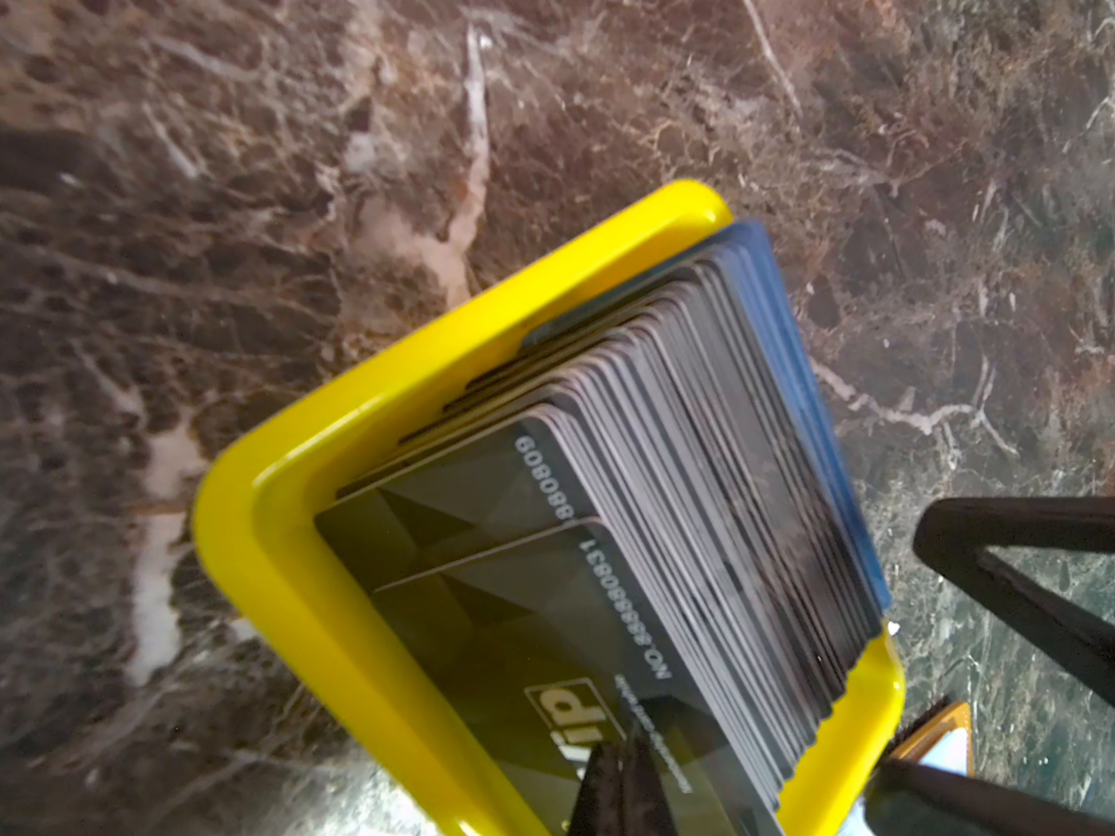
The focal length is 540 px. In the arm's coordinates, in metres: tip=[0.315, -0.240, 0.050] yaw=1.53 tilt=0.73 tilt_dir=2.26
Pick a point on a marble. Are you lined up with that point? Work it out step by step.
Marble: at (183, 197)
Spot straight below the gripper: (581, 746)
Error right in the picture ≈ -0.062 m
Error up in the picture ≈ 0.092 m
Picture right, in the arm's axes = (cos(yaw), sin(yaw)) = (cos(1.53), sin(1.53)) = (0.041, 0.999)
Picture up, in the arm's axes = (-sin(yaw), cos(yaw)) = (-0.999, 0.041)
Move = error right × picture right + error up × picture up = -0.062 × (0.041, 0.999) + 0.092 × (-0.999, 0.041) = (-0.094, -0.058) m
Target = tip + move = (0.315, -0.240) + (-0.094, -0.058) = (0.221, -0.298) m
Length of the move = √((-0.094)² + (-0.058)²) = 0.110 m
Lined up (within 0.02 m)? 0.110 ≥ 0.02, so no
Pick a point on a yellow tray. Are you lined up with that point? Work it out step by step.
Yellow tray: at (274, 480)
Spot straight below the gripper: (581, 746)
Error right in the picture ≈ -0.050 m
Error up in the picture ≈ 0.049 m
Picture right, in the arm's axes = (cos(yaw), sin(yaw)) = (cos(1.53), sin(1.53)) = (0.041, 0.999)
Picture up, in the arm's axes = (-sin(yaw), cos(yaw)) = (-0.999, 0.041)
Move = error right × picture right + error up × picture up = -0.050 × (0.041, 0.999) + 0.049 × (-0.999, 0.041) = (-0.051, -0.048) m
Target = tip + move = (0.315, -0.240) + (-0.051, -0.048) = (0.264, -0.288) m
Length of the move = √((-0.051)² + (-0.048)²) = 0.070 m
Lined up (within 0.02 m)? 0.070 ≥ 0.02, so no
